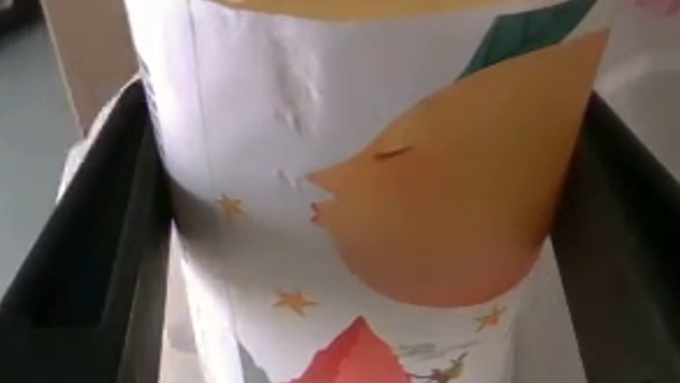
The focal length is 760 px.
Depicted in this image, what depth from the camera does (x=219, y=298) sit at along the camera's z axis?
4.84 inches

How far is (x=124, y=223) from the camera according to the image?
0.10 metres

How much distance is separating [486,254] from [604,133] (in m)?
0.03

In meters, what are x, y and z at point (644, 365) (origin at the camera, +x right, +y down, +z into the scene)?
(0.035, 0.020, 0.091)

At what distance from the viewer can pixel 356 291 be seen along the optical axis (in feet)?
0.37

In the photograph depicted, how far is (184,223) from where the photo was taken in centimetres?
11.6

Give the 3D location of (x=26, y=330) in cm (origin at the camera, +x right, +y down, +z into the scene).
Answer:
(-3.6, 1.6, 8.6)

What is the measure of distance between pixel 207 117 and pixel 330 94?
1.7 cm

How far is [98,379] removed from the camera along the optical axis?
82mm

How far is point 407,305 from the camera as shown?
11.6 centimetres

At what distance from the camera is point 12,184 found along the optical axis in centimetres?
144.8

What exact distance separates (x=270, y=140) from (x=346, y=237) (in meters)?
0.02

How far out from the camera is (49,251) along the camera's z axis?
0.10 meters

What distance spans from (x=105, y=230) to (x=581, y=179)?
6.9 centimetres

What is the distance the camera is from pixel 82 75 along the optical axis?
1.155 feet

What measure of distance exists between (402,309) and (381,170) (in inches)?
1.14

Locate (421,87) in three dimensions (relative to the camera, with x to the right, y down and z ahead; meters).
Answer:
(0.009, -0.012, 0.087)

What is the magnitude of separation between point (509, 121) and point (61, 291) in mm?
60
